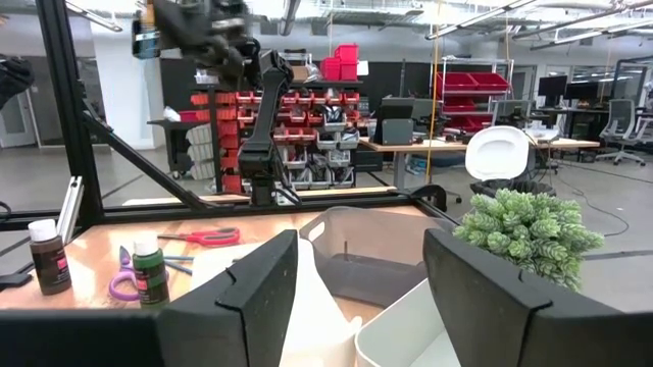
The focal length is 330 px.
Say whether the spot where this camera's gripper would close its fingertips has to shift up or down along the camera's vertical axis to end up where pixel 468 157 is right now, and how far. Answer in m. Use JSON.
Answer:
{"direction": "up", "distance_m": 0.196}

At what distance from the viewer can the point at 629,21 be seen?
16.073 ft

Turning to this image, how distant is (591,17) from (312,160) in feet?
16.700

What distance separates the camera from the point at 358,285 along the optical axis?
0.447 meters

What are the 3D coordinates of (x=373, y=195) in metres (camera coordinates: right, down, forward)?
(0.119, 0.025, 0.839)

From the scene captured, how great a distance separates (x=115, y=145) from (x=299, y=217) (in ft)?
1.313

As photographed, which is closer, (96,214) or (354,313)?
(354,313)

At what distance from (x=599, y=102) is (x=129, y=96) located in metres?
7.150

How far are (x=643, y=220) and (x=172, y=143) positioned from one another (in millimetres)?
4540

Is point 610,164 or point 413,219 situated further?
point 610,164

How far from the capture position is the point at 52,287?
440 mm

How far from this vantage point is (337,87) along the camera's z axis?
2206 mm

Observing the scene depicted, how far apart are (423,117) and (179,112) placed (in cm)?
255.9

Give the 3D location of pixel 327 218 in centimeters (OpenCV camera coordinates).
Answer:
(0.0, 5.4, 53.2)

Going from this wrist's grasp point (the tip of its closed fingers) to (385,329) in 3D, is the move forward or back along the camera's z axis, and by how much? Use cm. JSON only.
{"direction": "forward", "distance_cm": 17.0}

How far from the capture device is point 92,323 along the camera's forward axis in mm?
34

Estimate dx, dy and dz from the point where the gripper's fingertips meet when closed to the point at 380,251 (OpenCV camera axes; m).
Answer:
(0.075, 0.088, 0.421)

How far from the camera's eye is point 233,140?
248.4 centimetres

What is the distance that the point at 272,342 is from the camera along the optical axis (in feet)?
0.251

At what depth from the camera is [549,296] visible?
2.42 inches

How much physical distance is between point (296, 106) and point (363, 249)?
1.805 meters

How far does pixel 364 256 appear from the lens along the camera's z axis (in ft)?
1.777

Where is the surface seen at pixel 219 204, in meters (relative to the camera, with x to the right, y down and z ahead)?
(-0.249, 0.044, 0.760)

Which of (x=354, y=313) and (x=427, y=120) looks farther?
(x=427, y=120)

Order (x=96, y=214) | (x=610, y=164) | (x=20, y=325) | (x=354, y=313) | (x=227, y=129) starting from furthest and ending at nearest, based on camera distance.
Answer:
(x=610, y=164)
(x=227, y=129)
(x=96, y=214)
(x=354, y=313)
(x=20, y=325)

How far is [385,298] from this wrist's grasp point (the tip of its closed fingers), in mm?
344

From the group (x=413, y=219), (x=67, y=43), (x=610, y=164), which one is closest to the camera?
(x=413, y=219)
